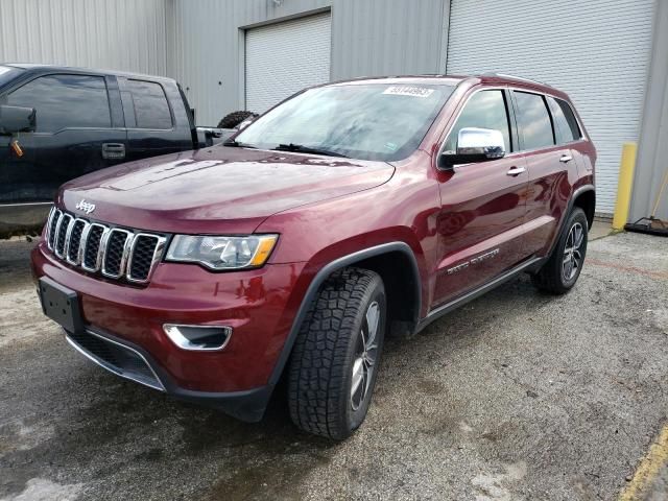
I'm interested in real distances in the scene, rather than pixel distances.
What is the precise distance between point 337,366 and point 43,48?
14781 millimetres

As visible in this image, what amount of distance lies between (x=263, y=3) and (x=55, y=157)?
1082 centimetres

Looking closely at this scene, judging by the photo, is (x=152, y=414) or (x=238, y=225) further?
(x=152, y=414)

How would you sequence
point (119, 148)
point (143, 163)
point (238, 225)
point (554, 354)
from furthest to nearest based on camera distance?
1. point (119, 148)
2. point (554, 354)
3. point (143, 163)
4. point (238, 225)

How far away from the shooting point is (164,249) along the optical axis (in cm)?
199

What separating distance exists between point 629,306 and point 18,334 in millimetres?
4622

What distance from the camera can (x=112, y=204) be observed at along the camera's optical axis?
2201 millimetres

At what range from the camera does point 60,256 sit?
243 cm

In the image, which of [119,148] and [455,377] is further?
[119,148]

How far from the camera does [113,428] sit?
255cm

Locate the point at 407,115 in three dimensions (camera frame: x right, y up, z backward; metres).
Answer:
(0.41, 0.75, -3.05)

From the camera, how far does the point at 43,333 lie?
370 centimetres

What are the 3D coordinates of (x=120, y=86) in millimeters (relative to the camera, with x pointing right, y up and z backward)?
(-2042, 1573, -5270)

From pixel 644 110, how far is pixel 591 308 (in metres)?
5.13

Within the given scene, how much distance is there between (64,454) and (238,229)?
4.25ft

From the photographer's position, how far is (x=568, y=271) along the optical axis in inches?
186

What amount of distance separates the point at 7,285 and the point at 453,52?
8.63 m

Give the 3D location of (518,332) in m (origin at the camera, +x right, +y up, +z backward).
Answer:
(1.30, -0.58, -3.89)

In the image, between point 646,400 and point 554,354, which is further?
point 554,354

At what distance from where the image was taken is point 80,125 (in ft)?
16.0

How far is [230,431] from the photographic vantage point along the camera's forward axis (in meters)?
2.55

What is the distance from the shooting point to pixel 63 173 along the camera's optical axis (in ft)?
15.7

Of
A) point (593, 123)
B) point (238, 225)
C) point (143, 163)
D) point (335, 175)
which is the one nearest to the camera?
point (238, 225)
